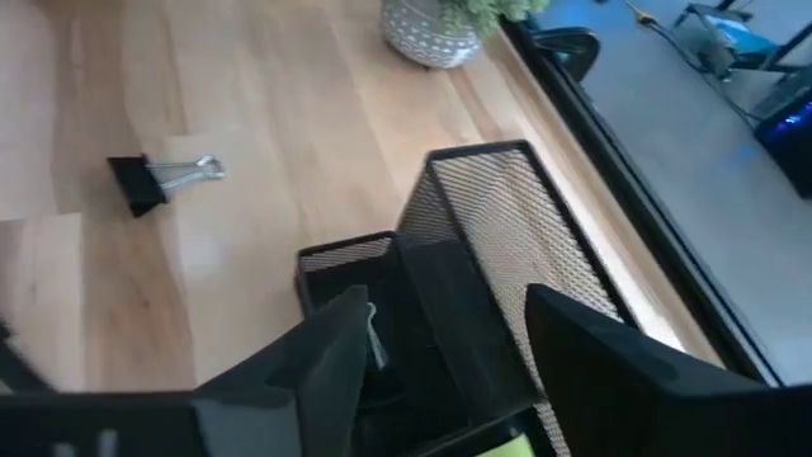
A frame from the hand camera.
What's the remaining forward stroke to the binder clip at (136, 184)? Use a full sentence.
The remaining forward travel before the fingers are even with the binder clip at (136, 184) is 11.7 cm.
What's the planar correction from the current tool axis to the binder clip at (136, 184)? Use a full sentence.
The in-plane displacement between the gripper axis and the binder clip at (136, 184) amounts to 16.0 cm left and 0.2 cm up.
